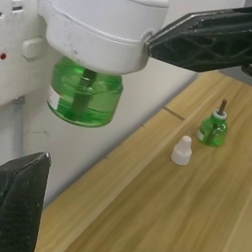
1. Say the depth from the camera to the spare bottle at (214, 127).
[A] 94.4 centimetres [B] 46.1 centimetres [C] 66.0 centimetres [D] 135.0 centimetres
B
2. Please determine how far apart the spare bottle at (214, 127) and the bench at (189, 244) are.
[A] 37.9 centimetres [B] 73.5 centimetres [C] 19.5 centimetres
C
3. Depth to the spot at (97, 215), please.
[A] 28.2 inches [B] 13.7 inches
B
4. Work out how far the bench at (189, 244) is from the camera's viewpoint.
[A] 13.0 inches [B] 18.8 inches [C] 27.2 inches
A
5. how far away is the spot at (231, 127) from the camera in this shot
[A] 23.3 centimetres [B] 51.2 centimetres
B
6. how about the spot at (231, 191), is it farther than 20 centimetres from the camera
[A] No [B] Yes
B
